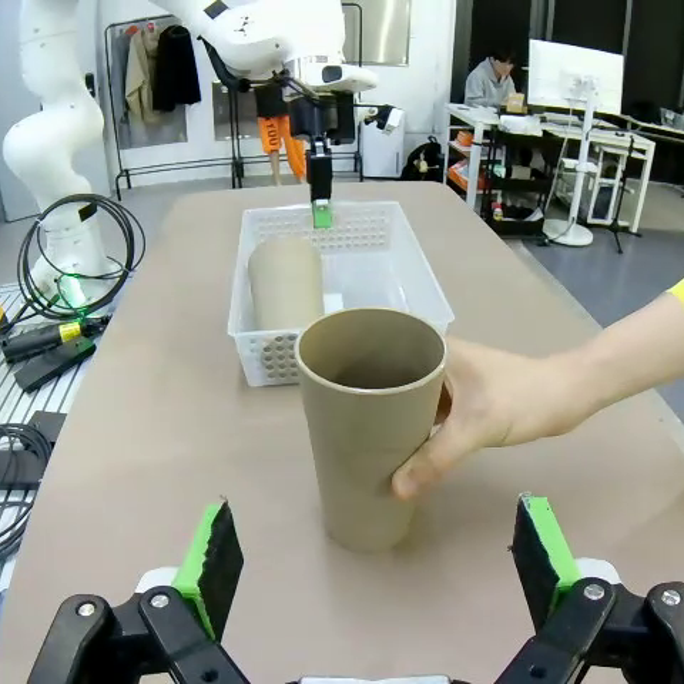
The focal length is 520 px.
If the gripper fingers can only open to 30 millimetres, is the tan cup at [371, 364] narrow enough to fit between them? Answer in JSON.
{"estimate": false}
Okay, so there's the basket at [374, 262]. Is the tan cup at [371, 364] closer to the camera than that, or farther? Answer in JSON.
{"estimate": "closer"}
